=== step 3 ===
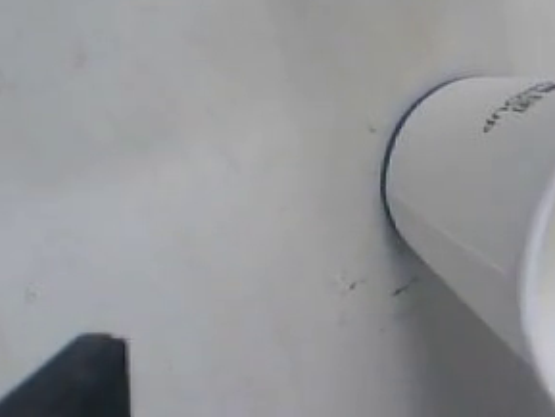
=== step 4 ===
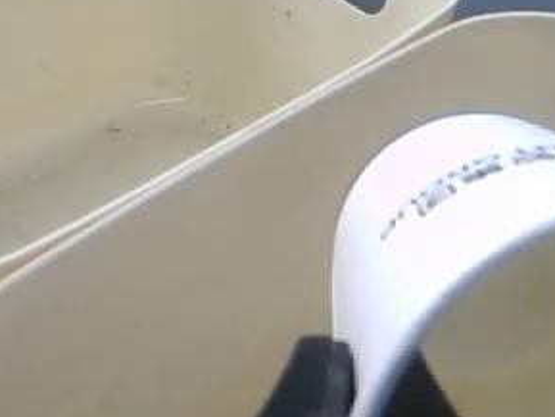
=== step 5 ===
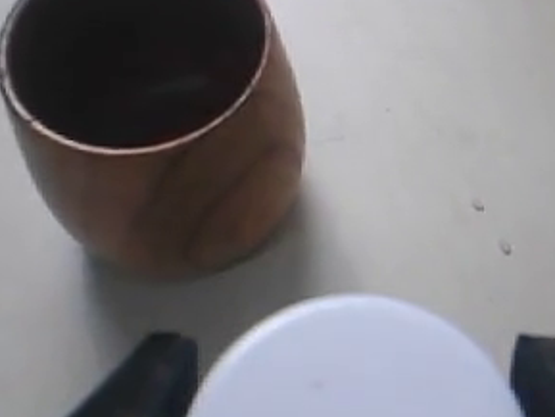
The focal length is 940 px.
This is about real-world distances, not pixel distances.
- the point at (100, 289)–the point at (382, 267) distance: 3.3 inches
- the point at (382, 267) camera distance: 11.2 inches
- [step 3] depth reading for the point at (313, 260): 9.7 inches
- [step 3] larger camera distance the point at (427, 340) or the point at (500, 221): the point at (427, 340)
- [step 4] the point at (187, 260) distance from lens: 9.4 inches
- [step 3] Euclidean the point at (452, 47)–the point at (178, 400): 4.5 inches
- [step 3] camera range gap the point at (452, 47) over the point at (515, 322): 2.7 inches
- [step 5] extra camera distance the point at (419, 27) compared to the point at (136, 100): 2.0 inches
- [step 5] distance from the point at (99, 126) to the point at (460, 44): 5.0 inches
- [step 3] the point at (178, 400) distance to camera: 9.6 inches
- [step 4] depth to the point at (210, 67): 18.0 inches
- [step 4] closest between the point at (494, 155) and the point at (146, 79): the point at (494, 155)
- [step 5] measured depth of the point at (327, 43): 12.8 inches
